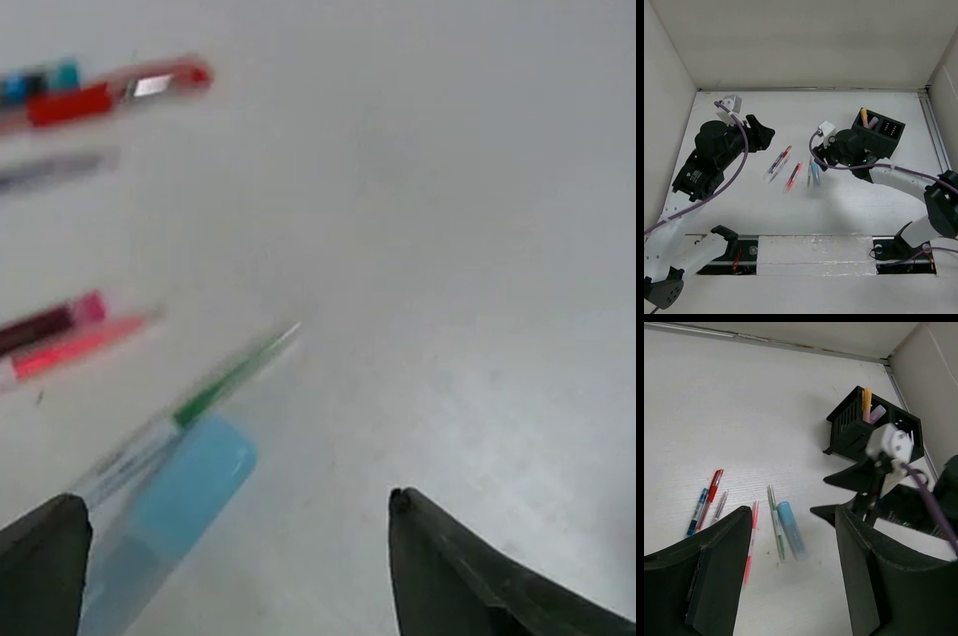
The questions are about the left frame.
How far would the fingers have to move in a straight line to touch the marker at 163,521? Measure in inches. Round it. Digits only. 4
